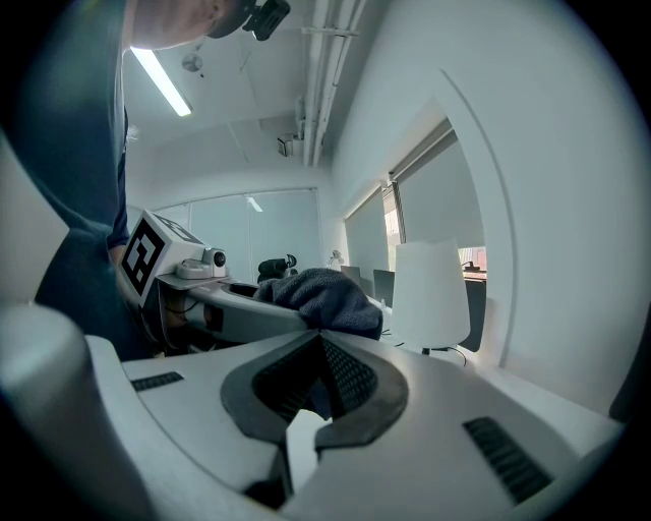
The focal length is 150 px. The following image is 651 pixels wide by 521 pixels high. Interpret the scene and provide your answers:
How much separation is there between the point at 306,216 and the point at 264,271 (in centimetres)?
122.0

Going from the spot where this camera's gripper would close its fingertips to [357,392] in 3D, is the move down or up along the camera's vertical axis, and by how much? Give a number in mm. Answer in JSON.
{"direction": "down", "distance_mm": 18}

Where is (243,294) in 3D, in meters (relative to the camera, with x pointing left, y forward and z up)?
(0.088, 0.152, -0.040)

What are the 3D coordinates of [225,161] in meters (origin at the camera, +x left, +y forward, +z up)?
(1.864, 2.291, 1.797)

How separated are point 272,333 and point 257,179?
9.502 ft

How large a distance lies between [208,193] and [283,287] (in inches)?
125.34

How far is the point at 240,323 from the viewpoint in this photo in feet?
0.328

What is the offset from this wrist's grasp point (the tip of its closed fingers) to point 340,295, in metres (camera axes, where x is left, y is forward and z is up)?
(-0.018, 0.007, 0.024)

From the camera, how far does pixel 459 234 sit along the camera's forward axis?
0.619 m

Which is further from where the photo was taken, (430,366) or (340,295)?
(340,295)

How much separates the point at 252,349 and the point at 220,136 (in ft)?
12.200

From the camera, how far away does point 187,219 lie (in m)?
2.180

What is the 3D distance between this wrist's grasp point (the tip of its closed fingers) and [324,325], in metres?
0.008

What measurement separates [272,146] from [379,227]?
2.491 meters

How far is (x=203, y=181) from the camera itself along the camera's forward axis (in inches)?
88.27

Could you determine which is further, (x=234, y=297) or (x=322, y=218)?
(x=322, y=218)

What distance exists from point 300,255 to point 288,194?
41.31 inches

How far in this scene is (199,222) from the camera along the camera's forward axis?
222.1 centimetres

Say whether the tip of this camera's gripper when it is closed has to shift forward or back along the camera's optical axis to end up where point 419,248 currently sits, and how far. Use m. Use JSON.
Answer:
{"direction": "forward", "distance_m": 0.119}

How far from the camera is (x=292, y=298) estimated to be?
118 millimetres

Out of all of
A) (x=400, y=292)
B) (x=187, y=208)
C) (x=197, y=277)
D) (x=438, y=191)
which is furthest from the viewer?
(x=187, y=208)

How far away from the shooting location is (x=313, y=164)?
2.432 meters

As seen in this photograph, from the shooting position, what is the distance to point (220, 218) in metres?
2.272

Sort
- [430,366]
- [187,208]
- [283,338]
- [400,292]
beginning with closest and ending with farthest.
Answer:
[430,366], [283,338], [400,292], [187,208]

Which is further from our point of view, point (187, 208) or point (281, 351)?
point (187, 208)

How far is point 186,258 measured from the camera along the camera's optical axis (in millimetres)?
116

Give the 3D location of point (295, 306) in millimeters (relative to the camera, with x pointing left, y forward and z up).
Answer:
(23, 116, -38)
